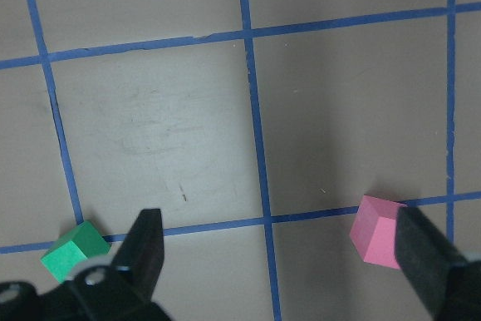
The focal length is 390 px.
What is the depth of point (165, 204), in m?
0.495
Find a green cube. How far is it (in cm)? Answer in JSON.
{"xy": [82, 244], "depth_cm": 46.2}
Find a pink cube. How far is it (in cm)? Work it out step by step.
Position in the image: (372, 234)
Opposite edges: (371, 263), (385, 200)
Size in pixels = √((385 − 371)² + (263 − 200)²) = 65 px
Real size ≈ 7.9 cm
Distance = focal length × real size ÷ size in pixels = 390 × 7.9 ÷ 65 = 47.4 cm
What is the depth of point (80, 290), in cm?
9.3
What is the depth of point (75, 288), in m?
0.094
